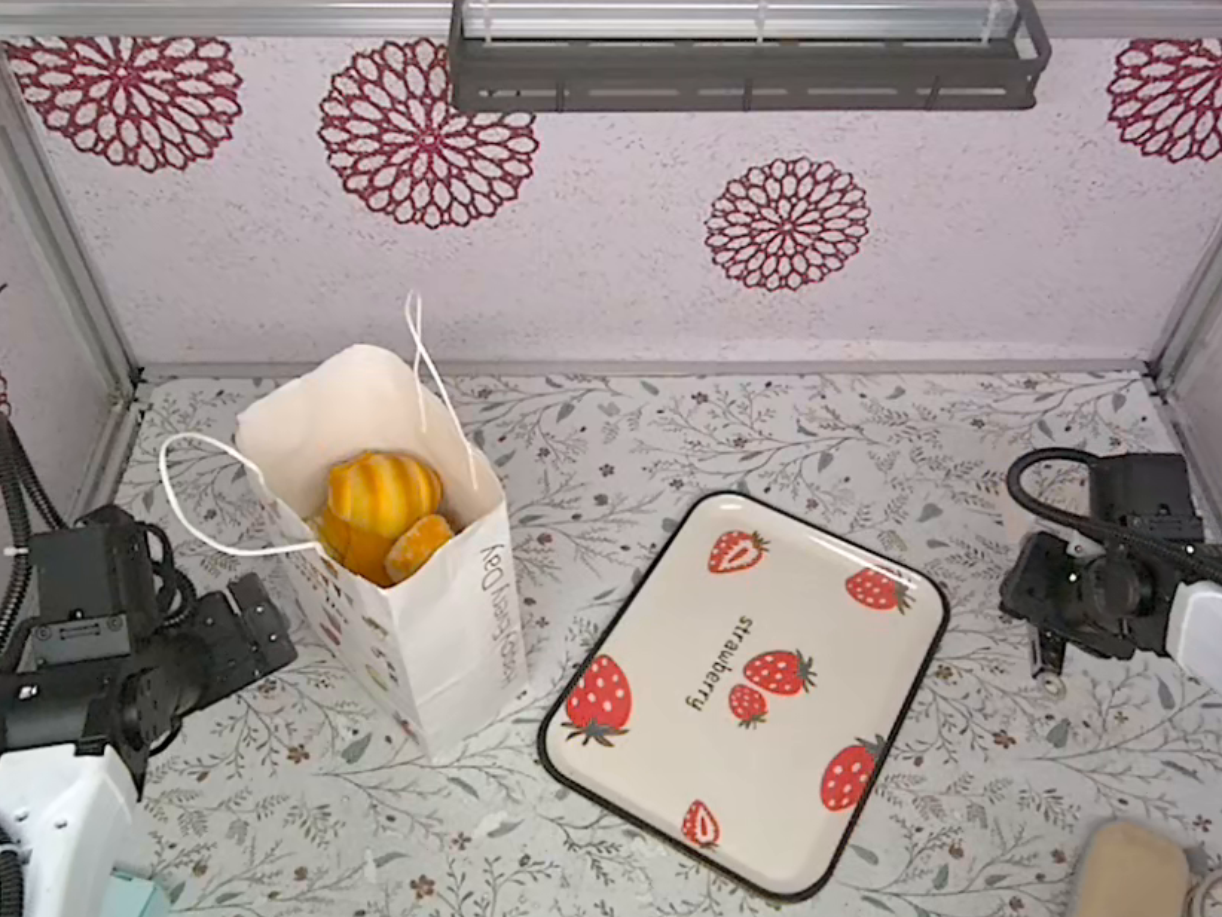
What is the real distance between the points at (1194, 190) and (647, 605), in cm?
69.6
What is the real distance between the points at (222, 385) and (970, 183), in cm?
82.2
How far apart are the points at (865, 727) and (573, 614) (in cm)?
28.3
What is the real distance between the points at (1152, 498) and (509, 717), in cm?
54.3
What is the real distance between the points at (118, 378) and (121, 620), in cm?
73.9
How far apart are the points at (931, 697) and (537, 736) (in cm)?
35.2
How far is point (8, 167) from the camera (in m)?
1.039
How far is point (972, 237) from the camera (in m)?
1.157
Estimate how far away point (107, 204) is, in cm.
111.3
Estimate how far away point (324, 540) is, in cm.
91.5
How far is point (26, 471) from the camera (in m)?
0.682
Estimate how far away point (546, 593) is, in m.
1.063
